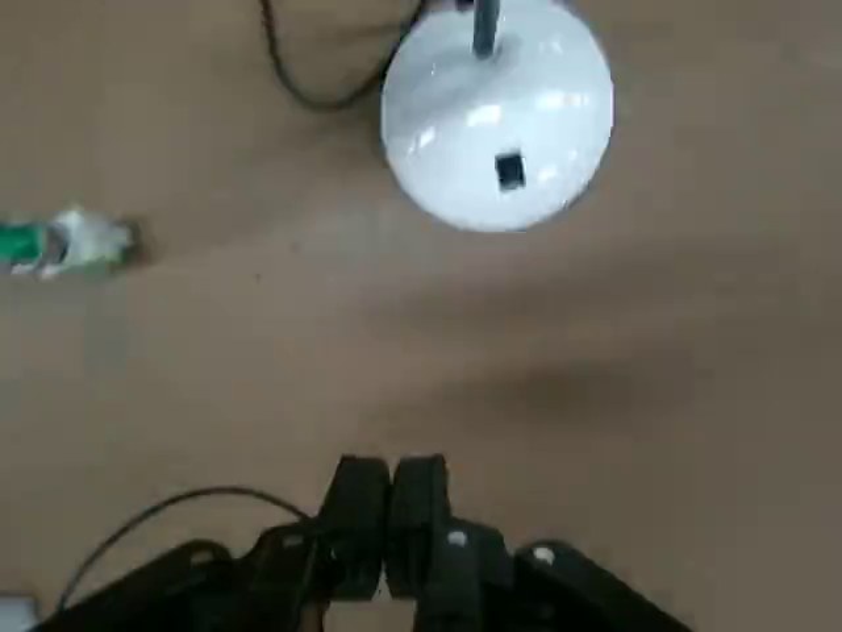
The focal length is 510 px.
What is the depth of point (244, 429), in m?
0.366
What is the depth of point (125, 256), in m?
0.351
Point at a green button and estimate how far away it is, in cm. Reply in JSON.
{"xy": [19, 242], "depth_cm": 27.3}
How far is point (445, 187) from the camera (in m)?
0.312
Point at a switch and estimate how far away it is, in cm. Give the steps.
Pixel: (508, 170)
Endpoints: (506, 154), (513, 189)
Size in pixels = √((513 − 506)² + (189 − 154)²) = 36 px
Actual size ≈ 2.0 cm
Depth = focal length × actual size / size in pixels = 510 × 2.0 / 36 = 28.3 cm
